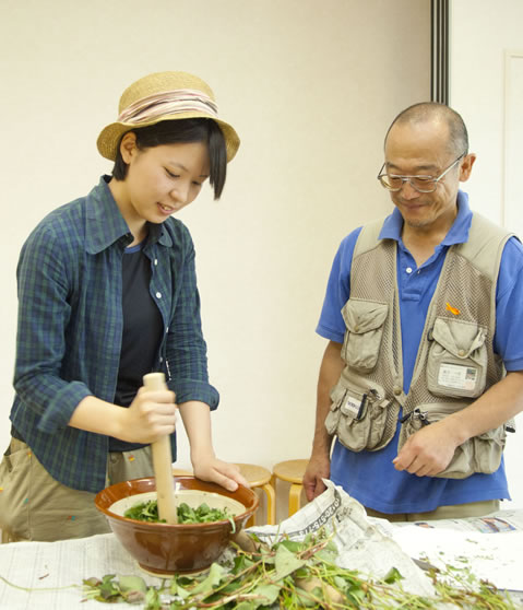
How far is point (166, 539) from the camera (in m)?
1.029
